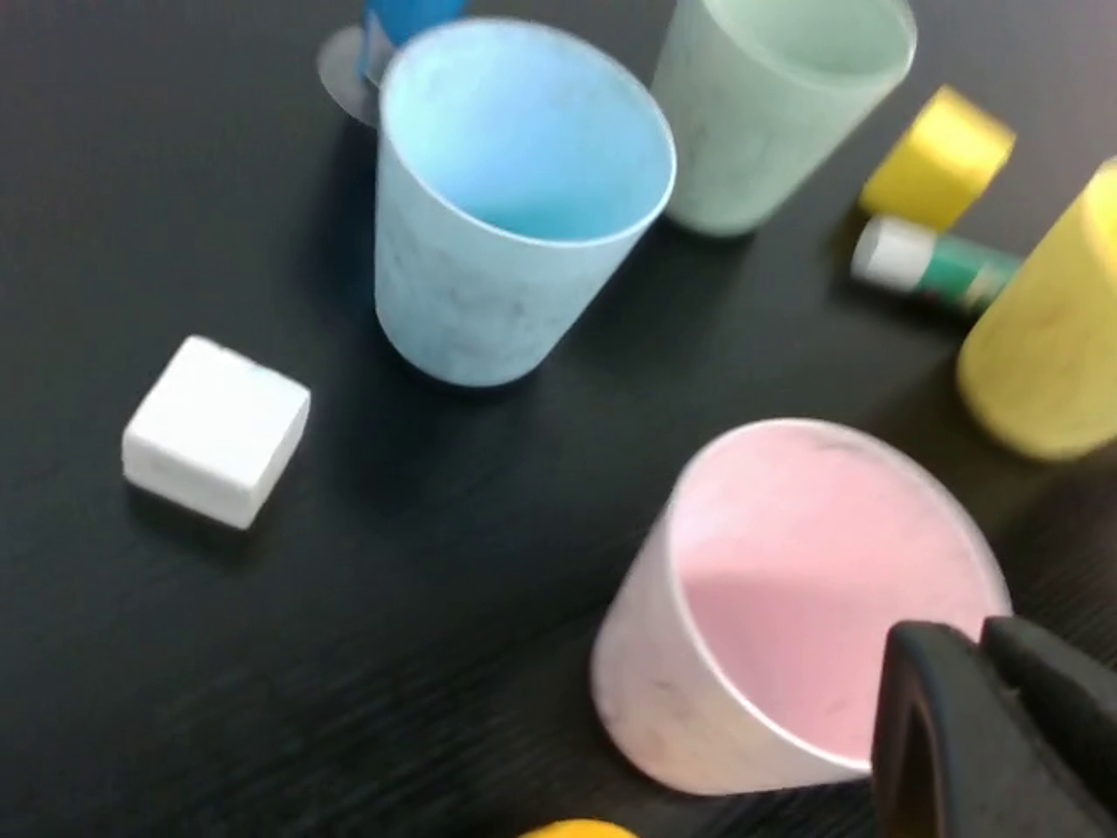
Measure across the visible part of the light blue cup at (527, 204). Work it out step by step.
Actual size ≈ 7.4 cm
Edge pixels: (376, 198), (660, 211)
Apparent size = sqrt((660 - 376)^2 + (211 - 198)^2) = 284 px
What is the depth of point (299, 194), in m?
0.370
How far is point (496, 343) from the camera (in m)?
0.306
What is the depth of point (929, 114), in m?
0.440
